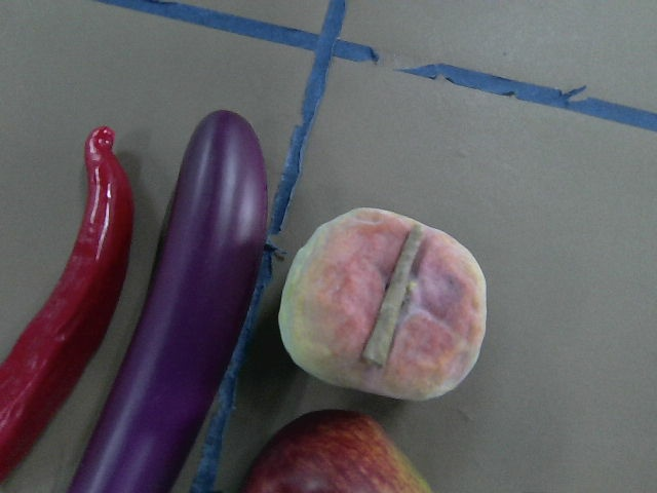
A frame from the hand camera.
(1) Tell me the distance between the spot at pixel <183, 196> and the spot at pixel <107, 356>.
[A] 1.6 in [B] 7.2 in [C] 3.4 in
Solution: C
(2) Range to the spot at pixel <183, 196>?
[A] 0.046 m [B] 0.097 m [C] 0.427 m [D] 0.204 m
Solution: D
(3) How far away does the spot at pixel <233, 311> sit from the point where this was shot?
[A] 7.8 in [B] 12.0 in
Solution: A
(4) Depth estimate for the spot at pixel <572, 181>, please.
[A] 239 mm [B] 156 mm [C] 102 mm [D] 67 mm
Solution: A
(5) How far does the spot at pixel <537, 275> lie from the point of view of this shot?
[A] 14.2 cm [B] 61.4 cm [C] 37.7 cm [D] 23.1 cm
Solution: D
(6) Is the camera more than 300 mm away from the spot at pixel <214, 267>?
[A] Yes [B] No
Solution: B
